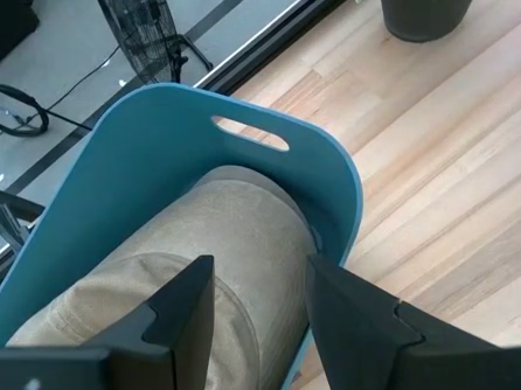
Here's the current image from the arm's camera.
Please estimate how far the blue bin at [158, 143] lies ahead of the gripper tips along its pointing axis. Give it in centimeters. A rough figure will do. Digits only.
19

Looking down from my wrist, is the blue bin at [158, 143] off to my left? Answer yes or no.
Yes.

